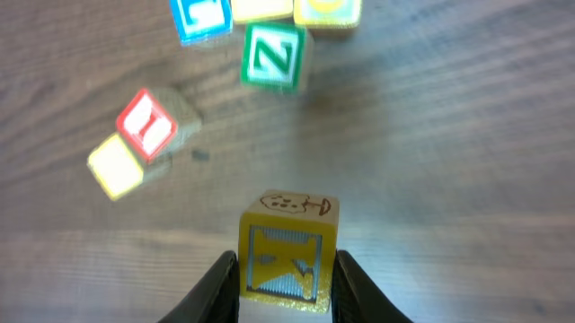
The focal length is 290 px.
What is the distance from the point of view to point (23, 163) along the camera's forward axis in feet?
0.76

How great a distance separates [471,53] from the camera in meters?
0.15

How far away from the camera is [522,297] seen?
173 mm

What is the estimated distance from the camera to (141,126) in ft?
0.54

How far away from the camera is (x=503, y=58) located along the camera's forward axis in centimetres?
14.5

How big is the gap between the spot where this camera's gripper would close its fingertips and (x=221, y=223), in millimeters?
118

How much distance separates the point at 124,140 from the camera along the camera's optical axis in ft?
0.56

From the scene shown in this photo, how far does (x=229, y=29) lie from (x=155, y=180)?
0.399 feet

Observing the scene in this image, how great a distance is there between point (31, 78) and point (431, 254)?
299mm

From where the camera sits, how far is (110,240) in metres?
0.23

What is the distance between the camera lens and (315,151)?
17.7cm

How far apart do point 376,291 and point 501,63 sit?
14.2cm

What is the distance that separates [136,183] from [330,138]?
120 millimetres

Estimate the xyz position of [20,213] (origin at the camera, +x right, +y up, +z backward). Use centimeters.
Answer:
(-22.5, -4.6, -24.6)

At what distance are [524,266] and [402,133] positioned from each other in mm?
107

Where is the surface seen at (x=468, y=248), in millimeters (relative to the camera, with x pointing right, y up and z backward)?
(110, -53, -172)

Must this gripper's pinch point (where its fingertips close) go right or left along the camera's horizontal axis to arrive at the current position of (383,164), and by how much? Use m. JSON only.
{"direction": "right", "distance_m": 0.058}

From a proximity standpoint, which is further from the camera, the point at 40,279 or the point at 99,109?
the point at 40,279

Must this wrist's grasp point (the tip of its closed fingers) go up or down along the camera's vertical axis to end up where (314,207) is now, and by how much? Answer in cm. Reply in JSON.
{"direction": "up", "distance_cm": 1.9}

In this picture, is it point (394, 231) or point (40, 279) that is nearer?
point (394, 231)

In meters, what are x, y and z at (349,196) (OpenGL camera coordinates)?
(0.040, -0.023, -0.180)

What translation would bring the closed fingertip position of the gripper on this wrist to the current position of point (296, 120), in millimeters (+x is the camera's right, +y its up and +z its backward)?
(7, 59, -80)

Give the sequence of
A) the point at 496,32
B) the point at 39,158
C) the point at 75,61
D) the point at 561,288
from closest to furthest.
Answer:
1. the point at 496,32
2. the point at 561,288
3. the point at 75,61
4. the point at 39,158

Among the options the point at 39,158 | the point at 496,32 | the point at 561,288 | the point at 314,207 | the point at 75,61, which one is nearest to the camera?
the point at 314,207

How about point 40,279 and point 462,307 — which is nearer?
point 462,307

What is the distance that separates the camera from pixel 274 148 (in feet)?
0.60

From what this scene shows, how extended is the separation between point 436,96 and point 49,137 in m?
0.27
